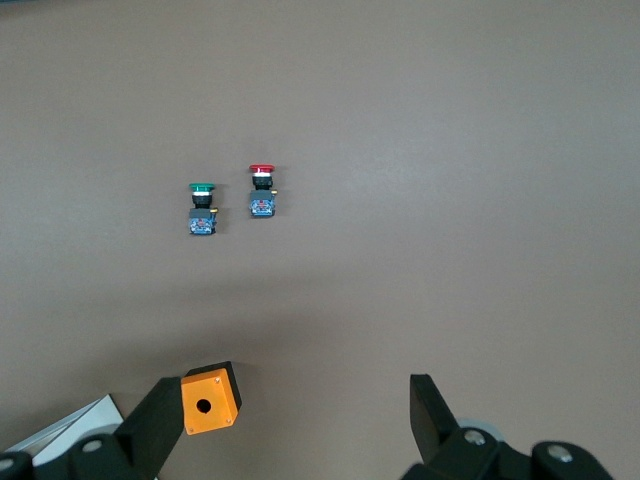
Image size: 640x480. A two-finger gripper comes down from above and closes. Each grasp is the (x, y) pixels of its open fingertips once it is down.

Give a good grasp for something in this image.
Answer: [[188, 208], [224, 210]]

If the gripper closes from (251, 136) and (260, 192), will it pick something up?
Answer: No

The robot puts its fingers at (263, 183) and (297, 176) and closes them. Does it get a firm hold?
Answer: No

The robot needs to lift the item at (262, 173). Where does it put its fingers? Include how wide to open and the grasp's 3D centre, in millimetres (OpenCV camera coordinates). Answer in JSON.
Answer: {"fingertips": [[247, 190], [283, 190]], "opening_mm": 56, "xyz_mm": [-89, -80, 606]}

